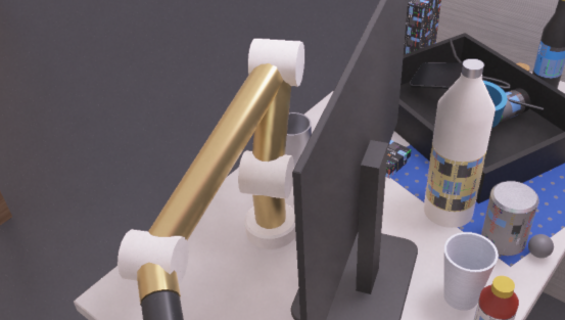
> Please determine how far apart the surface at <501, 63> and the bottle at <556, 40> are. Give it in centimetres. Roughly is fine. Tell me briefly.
Around 12 cm.
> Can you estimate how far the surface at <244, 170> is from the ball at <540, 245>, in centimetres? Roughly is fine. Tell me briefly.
Roughly 50 cm in a straight line.
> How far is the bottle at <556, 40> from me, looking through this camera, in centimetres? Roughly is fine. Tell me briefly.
Around 133 cm.
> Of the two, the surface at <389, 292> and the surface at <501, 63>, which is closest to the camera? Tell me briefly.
Closer: the surface at <389, 292>
